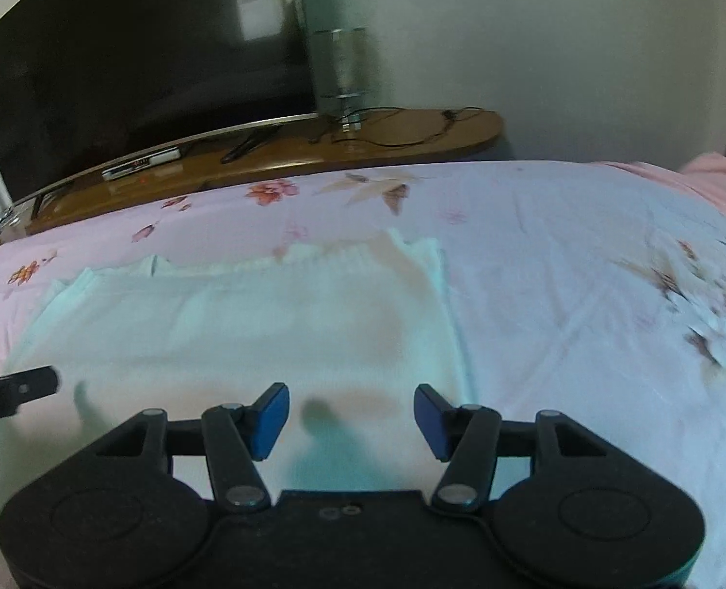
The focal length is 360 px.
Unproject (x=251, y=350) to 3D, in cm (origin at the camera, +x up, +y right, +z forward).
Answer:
(-3.6, -7.2, 22.4)

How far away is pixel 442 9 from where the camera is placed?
2.521ft

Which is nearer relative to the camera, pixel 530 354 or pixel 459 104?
pixel 530 354

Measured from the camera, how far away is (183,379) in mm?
208

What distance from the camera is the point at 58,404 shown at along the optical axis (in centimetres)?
18.9

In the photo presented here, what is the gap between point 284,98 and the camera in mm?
745

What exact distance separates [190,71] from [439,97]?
2.297 ft

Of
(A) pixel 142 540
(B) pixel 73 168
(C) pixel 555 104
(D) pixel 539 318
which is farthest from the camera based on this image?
(C) pixel 555 104

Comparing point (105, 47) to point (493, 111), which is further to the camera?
point (493, 111)

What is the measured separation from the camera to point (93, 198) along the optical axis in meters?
0.815

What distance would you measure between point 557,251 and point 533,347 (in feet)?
0.398

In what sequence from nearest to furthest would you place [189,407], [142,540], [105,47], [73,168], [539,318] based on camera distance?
[142,540]
[189,407]
[539,318]
[105,47]
[73,168]

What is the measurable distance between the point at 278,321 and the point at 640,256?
0.337 meters

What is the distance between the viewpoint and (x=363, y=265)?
11.15 inches

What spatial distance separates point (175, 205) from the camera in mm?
421

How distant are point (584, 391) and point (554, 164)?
14.76 inches

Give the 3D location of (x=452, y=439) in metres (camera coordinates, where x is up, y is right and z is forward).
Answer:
(-0.042, 0.026, 0.096)

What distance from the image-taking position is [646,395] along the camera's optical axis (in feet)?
0.569

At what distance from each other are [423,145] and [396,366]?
2.123 feet

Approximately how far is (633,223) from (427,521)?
41.5cm

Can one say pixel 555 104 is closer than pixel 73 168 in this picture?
No

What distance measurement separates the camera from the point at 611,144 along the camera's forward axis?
0.981 metres

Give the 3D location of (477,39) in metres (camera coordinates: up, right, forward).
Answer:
(0.749, 0.337, 0.821)
